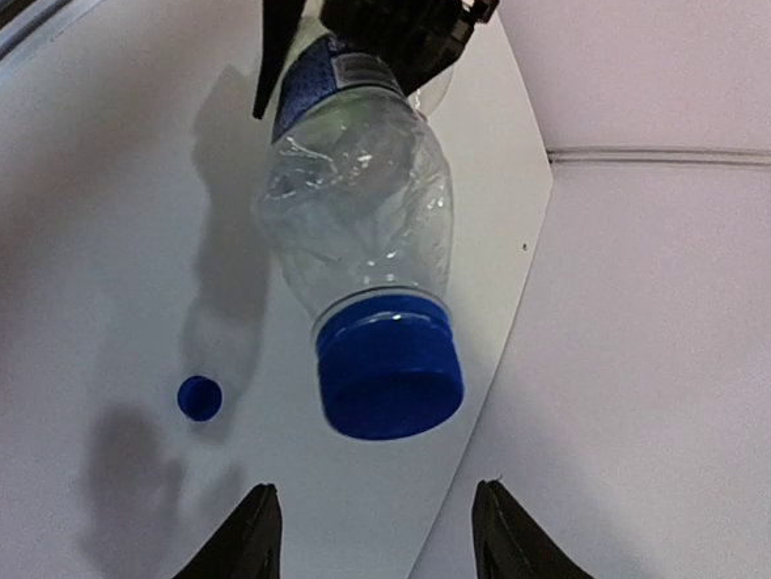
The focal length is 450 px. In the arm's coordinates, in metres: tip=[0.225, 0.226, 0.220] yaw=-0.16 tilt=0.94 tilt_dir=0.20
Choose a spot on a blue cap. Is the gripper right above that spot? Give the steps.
Blue cap: pixel (388, 363)
Spot straight below the gripper: (87, 340)
Gap right in the image ~ -0.003 m
Gap up in the image ~ 0.038 m (as if seen from straight overhead; perspective puts the point's pixel below the landing spot)
Image right, in the arm's axes = (cos(yaw), sin(yaw)) = (cos(-0.16), sin(-0.16)) = (0.987, -0.159)
Image up, in the arm's axes = (-sin(yaw), cos(yaw)) = (0.159, 0.987)
Move = gap right * image right + gap up * image up = -0.003 * (0.987, -0.159) + 0.038 * (0.159, 0.987) = (0.003, 0.038) m
Target = tip + move = (0.225, 0.226) + (0.003, 0.038) = (0.228, 0.264) m
Length of the move = sqrt(0.003**2 + 0.038**2) = 0.038 m
Lined up (within 0.02 m)? 0.038 >= 0.02, so no
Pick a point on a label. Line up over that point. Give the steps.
Label: pixel (330, 68)
Spot straight below the gripper: (87, 340)
Gap right in the image ~ 0.045 m
Gap up in the image ~ 0.117 m
Image right, in the arm's axes = (cos(yaw), sin(yaw)) = (cos(-0.16), sin(-0.16)) = (0.987, -0.159)
Image up, in the arm's axes = (-sin(yaw), cos(yaw)) = (0.159, 0.987)
Move = gap right * image right + gap up * image up = 0.045 * (0.987, -0.159) + 0.117 * (0.159, 0.987) = (0.063, 0.108) m
Target = tip + move = (0.225, 0.226) + (0.063, 0.108) = (0.288, 0.334) m
Length of the move = sqrt(0.063**2 + 0.108**2) = 0.125 m
Lined up before moving (within 0.02 m)? 0.125 >= 0.02, so no
